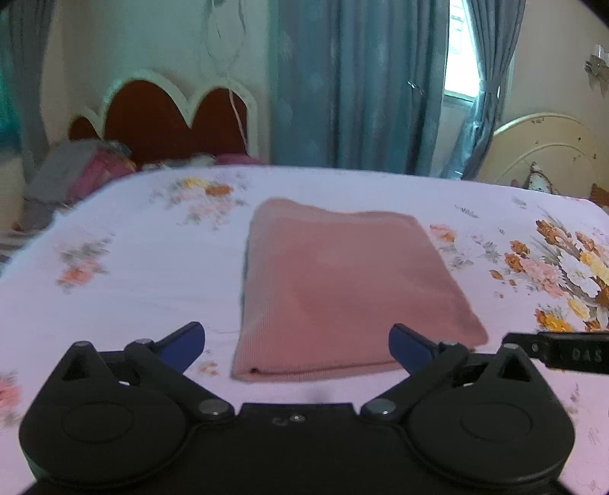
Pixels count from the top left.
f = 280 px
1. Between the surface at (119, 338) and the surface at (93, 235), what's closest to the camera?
The surface at (119, 338).
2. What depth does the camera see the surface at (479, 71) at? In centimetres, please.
103.7 centimeters.
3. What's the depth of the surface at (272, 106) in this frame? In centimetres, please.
132.9 centimeters.
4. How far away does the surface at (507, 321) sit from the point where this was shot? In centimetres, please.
29.9 centimeters.
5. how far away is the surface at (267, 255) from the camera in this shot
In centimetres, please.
33.0 centimeters.
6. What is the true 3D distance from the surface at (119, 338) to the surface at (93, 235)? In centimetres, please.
29.3 centimeters.
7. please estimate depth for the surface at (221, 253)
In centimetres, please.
42.4 centimeters.
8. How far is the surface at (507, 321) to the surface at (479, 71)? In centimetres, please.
147.6 centimeters.
